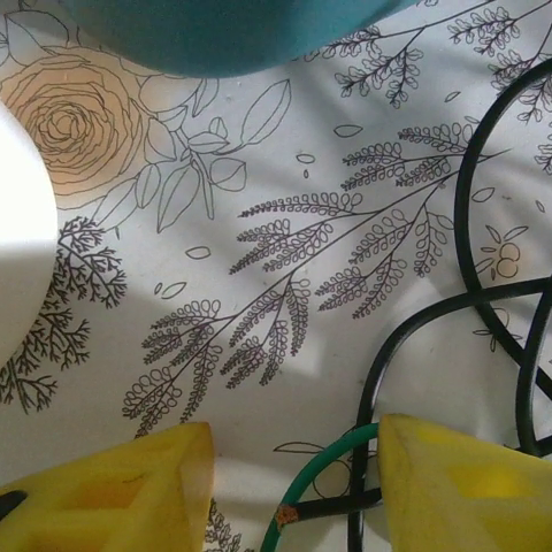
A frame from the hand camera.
Question: Operator question: how far should I jog the arm left/right and up/down to center on the teal bin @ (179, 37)? Give it in inches. Roughly is fine. Answer in a sentence.
Answer: Slide 1in to the left and 3in up.

Question: What is the remaining forward travel for the fingers to reach the teal bin? Give it in inches. Roughly is fine. Tell me briefly.
Answer: Still 1in.

